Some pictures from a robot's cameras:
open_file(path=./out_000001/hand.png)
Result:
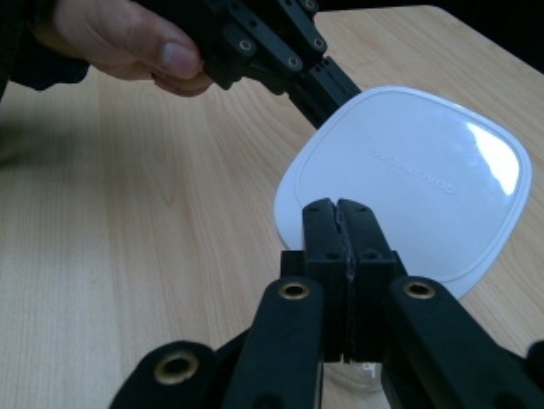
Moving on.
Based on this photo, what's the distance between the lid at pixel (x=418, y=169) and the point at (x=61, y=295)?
21.4 cm
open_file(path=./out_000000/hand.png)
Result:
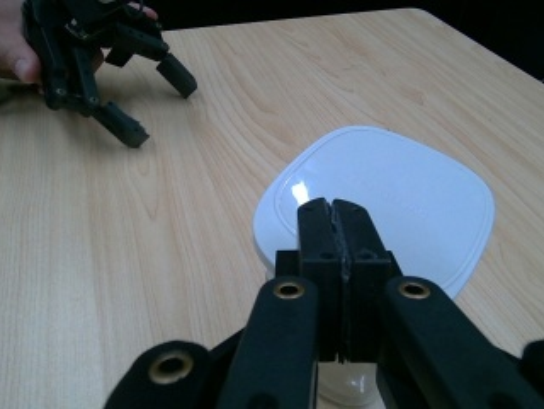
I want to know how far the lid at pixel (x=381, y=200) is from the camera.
12.2 cm
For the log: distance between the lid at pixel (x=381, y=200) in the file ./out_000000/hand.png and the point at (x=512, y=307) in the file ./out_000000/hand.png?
17.3 cm
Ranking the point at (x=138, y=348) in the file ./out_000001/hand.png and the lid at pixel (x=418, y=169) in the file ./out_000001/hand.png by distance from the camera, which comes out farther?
the point at (x=138, y=348) in the file ./out_000001/hand.png
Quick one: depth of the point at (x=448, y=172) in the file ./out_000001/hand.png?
11.6 cm
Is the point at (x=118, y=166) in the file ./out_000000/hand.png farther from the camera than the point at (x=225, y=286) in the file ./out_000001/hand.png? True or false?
true
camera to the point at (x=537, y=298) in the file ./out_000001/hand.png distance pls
23.0 cm
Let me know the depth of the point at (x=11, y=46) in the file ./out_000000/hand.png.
30.8 cm
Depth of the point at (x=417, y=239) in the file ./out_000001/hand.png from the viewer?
10.6 cm
